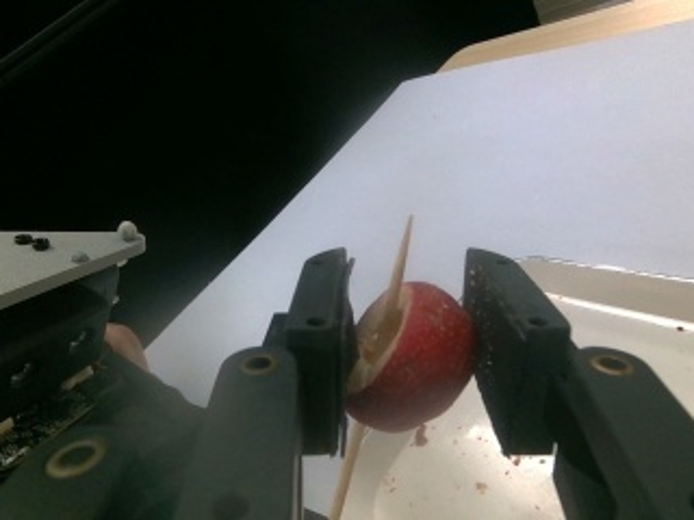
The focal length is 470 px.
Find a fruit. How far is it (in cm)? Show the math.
Location: (417, 341)
Edge pixels: (402, 429), (425, 283)
Apparent size = √((425 - 402)² + (429 - 283)²) = 148 px
Real size ≈ 2.9 cm
Distance from the camera = focal length × real size / apparent size = 470 × 2.9 / 148 = 9.2 cm
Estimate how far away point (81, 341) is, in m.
0.144
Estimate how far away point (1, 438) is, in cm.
13.6
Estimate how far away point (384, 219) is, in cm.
37.0
